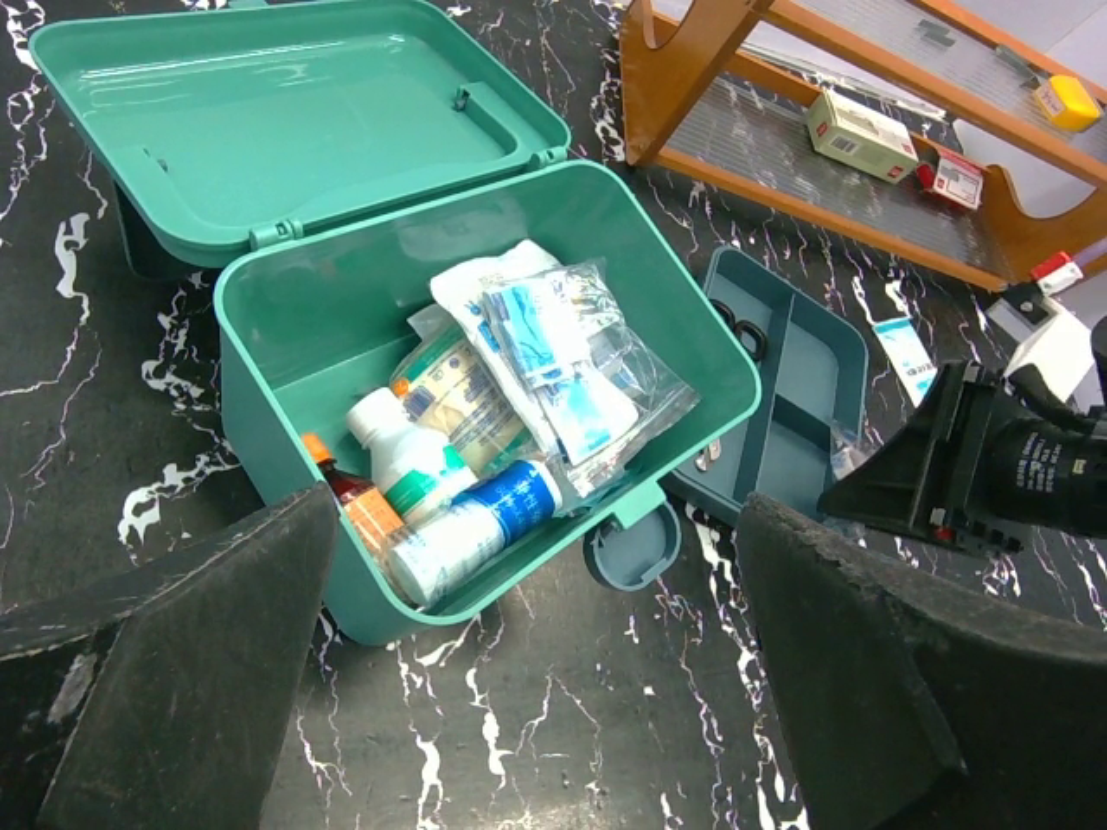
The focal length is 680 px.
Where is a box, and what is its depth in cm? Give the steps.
Location: (858, 137)
Edge pixels: (807, 113), (915, 164)
Size in the image = sqrt((915 - 807)^2 + (164 - 113)^2) = 119 px
Physical size: about 12.5 cm
Distance = focal length * physical size / size in the image = 680 * 12.5 / 119 = 71.4 cm
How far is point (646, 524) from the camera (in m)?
0.30
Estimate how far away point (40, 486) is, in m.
0.30
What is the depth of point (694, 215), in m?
0.57
